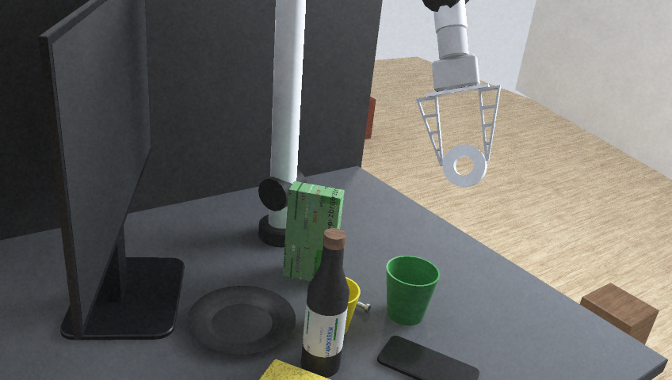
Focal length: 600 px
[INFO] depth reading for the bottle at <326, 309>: 33 inches
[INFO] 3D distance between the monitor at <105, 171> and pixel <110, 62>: 6 inches
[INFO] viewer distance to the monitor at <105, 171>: 31 inches
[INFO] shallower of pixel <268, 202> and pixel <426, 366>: Pixel <426, 366>
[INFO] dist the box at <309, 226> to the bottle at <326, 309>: 10 inches
